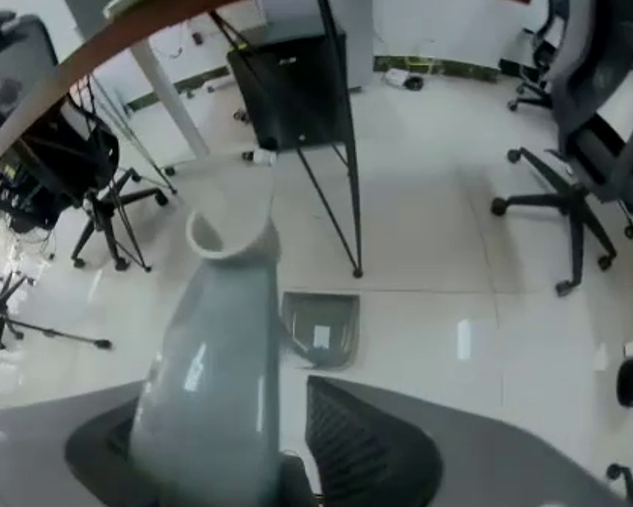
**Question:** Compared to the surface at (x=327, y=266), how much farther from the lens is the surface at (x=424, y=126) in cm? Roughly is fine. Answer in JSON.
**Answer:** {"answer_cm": 32}

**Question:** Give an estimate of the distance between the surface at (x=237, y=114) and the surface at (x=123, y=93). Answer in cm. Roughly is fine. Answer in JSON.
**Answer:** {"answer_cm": 137}

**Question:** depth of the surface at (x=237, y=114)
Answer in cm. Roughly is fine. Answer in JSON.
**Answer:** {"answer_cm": 124}

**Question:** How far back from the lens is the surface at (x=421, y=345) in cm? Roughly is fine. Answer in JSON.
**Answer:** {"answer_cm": 68}

